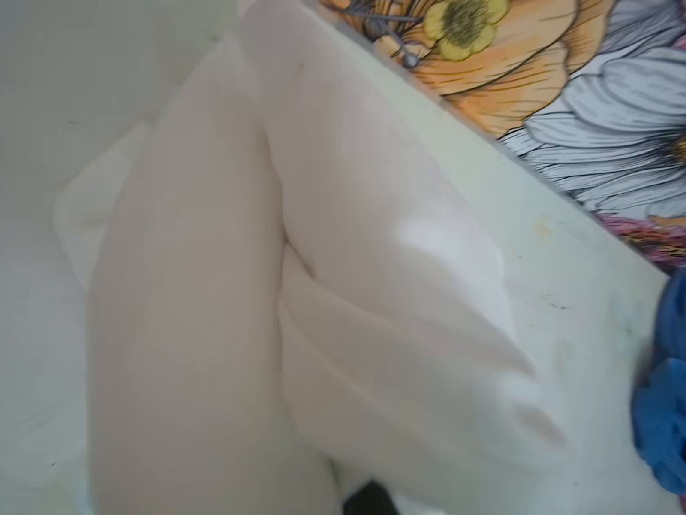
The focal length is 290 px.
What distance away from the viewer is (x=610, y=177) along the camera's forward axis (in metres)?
0.368

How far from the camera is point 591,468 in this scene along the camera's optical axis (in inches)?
14.74

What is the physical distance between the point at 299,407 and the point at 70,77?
0.598 ft

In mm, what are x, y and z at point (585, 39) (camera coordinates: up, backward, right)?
(150, -222, 178)

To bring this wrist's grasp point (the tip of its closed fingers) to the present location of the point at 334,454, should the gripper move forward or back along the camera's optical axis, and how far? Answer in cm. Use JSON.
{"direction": "back", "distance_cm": 2.5}

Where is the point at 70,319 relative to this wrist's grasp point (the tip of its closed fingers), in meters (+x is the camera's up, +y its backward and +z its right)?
(0.021, -0.030, -0.118)

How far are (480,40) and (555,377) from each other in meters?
0.333

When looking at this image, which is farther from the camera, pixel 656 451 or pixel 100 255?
pixel 656 451

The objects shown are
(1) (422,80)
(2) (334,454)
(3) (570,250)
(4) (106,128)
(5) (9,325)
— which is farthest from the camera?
(3) (570,250)

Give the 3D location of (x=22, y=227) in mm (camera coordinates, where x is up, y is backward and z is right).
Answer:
(12, -118, -143)

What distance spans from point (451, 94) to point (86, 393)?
348 millimetres

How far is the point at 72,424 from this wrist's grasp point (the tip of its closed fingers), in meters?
0.121

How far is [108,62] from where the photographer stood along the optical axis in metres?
0.137

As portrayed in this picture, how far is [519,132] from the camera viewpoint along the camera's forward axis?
0.323m

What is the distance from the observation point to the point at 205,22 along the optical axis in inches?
6.42

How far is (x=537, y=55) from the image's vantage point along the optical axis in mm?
239

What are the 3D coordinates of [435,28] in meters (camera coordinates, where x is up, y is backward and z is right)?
(0.171, -0.232, 0.073)

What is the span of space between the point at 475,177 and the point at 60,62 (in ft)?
1.017

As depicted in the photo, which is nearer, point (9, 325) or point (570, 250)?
point (9, 325)

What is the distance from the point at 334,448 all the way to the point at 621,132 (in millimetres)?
387

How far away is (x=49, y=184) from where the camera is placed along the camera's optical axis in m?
0.123

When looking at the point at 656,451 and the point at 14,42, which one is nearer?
the point at 14,42

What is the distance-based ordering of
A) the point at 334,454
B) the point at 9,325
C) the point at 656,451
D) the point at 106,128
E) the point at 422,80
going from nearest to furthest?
the point at 334,454 → the point at 9,325 → the point at 106,128 → the point at 422,80 → the point at 656,451

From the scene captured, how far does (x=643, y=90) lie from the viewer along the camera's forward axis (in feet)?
0.829

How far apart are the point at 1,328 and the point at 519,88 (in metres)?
0.385

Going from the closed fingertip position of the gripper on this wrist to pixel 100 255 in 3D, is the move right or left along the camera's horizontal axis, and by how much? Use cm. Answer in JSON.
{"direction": "left", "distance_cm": 11.0}

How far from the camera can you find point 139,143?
0.468 ft
